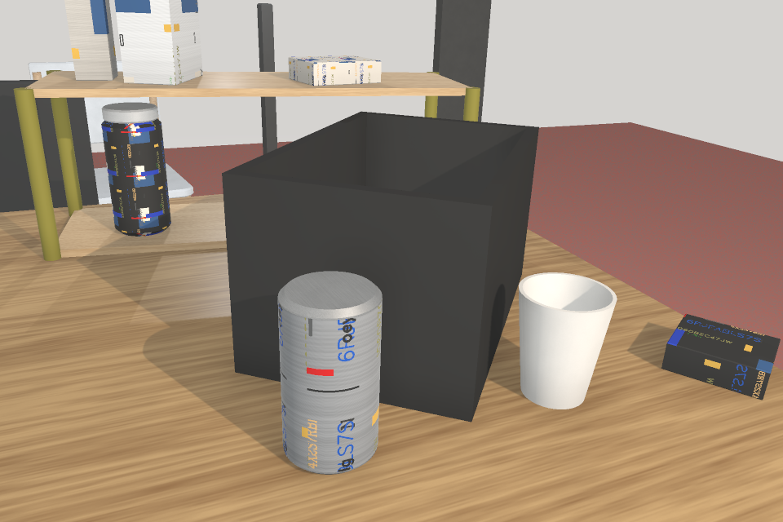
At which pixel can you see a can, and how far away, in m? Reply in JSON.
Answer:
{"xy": [329, 370], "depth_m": 0.404}

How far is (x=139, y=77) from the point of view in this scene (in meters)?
0.749

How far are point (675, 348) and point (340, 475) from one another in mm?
312

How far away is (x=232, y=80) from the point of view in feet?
2.647

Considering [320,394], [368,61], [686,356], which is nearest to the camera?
[320,394]

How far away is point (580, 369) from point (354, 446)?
0.184 metres

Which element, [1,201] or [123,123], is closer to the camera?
[123,123]

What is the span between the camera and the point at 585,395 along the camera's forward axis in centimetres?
52.6

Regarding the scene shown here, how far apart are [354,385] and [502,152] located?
38.1cm

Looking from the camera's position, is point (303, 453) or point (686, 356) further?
point (686, 356)

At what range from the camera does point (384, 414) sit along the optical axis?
503 millimetres

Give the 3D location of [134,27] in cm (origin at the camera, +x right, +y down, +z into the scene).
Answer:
(-28.2, -25.7, 72.9)

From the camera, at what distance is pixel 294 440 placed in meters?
0.433

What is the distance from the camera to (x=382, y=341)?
49.6 cm

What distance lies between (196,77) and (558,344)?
22.36 inches

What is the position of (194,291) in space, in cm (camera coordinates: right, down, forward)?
(-20.6, 3.2, 69.3)

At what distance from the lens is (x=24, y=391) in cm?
51.6

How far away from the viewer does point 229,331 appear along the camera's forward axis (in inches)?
24.23
